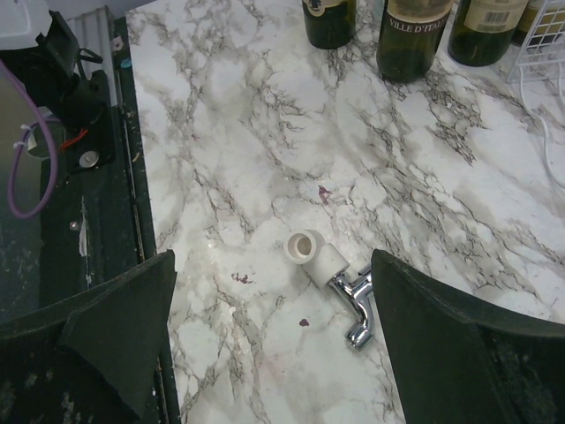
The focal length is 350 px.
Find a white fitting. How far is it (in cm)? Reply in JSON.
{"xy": [306, 249], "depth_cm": 33.6}
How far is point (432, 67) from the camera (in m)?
0.464
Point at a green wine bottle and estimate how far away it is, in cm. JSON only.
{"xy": [485, 24], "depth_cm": 39.8}
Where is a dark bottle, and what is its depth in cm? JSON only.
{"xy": [412, 24], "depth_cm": 37.5}
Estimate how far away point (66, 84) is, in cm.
44.1
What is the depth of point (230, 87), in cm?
51.1
